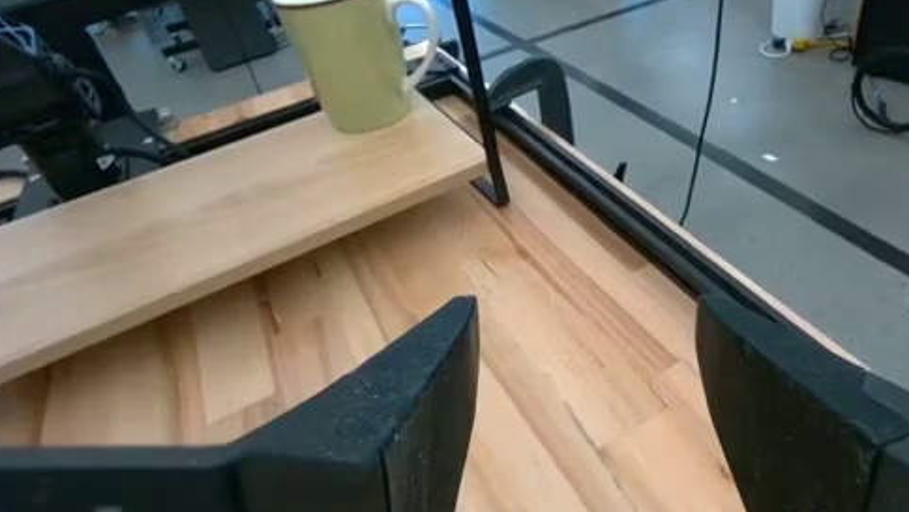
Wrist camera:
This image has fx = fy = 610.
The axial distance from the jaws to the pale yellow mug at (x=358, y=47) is 404 millimeters.
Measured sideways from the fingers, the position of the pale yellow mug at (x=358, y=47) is 153 millimeters left.
